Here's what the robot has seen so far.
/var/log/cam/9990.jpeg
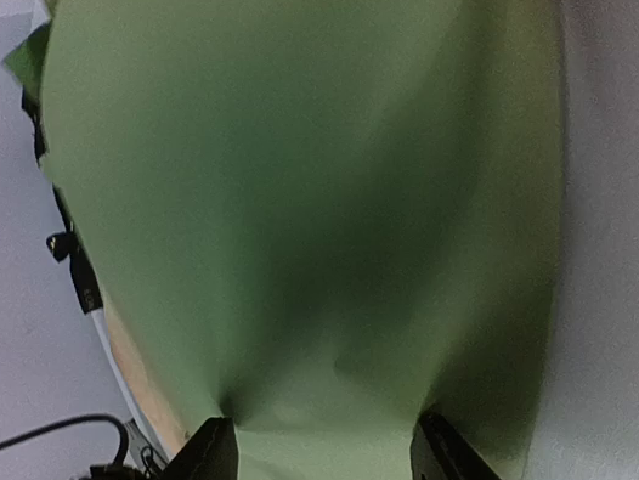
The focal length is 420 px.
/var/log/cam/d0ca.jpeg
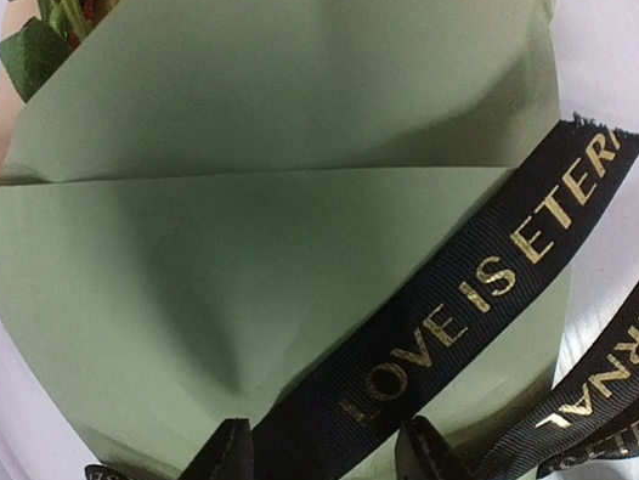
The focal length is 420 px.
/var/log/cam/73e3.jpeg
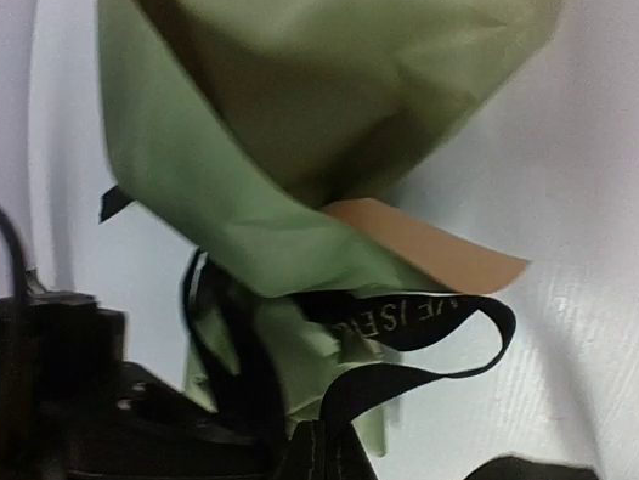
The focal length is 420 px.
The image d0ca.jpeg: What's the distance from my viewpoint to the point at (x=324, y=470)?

About 0.098 m

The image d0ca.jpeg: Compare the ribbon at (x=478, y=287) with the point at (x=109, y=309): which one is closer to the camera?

The ribbon at (x=478, y=287)

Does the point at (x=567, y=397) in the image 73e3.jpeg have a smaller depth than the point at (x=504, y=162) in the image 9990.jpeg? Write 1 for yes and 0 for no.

0

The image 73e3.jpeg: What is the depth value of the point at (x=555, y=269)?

About 0.174 m

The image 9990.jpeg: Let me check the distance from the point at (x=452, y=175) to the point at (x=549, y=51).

About 0.028 m

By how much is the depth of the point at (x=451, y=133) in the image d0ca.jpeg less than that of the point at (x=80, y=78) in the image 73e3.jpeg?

0.344 m

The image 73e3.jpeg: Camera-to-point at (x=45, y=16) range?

About 0.495 m

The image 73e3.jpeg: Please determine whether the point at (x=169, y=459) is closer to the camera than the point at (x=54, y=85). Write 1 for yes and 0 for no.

1

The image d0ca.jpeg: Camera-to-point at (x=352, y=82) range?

About 0.082 m

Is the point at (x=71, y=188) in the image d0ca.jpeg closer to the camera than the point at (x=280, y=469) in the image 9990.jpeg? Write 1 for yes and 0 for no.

1

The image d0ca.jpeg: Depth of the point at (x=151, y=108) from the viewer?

About 0.086 m

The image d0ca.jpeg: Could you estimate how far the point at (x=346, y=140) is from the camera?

About 0.085 m

